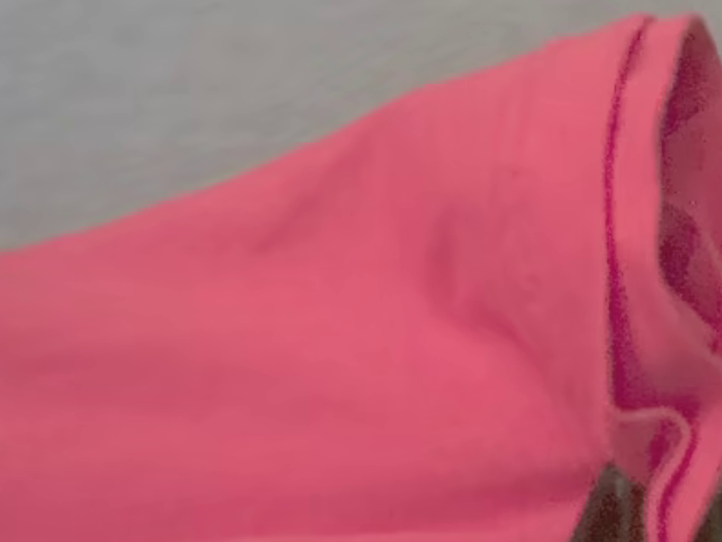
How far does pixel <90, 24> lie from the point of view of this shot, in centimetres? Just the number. 23.8
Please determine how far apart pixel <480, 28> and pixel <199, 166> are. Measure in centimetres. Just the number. 6.5
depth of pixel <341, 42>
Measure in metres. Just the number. 0.212
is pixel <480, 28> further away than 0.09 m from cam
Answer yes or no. Yes
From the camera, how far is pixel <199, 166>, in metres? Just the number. 0.198
